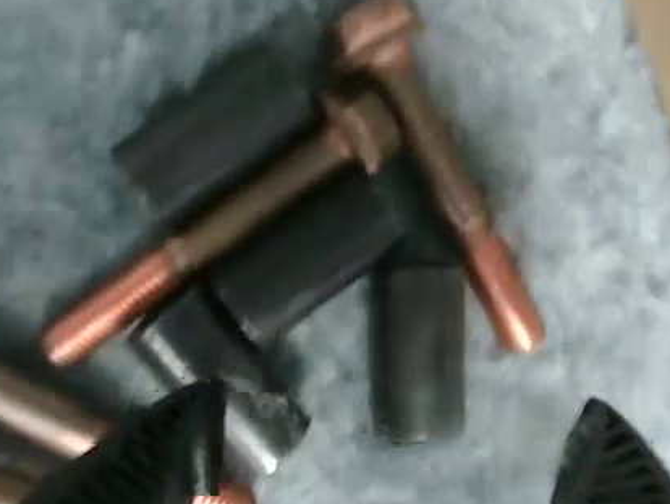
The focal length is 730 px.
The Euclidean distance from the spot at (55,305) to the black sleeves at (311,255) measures 1.9 inches.
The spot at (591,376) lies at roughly 6.1 inches from the camera.
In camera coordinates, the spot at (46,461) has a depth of 5.3 inches.
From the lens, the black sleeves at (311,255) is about 5.0 inches away.
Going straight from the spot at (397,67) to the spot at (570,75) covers 1.6 inches.
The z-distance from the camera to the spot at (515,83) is 5.8 inches.
